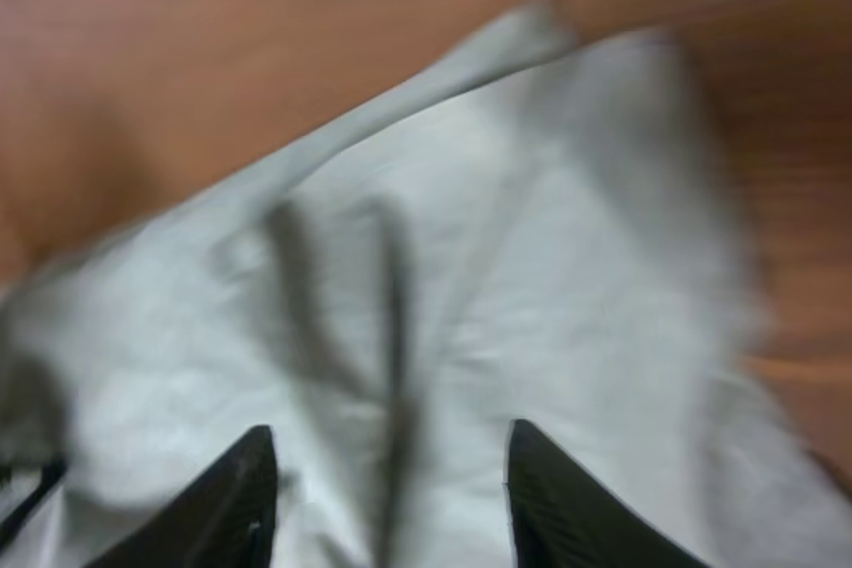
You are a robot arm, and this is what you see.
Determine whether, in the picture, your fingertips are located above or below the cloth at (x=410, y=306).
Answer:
below
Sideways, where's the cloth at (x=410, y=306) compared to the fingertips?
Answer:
1 centimetre right
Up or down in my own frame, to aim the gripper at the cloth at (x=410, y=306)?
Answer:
down
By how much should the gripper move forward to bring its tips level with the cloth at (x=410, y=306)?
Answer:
16 centimetres
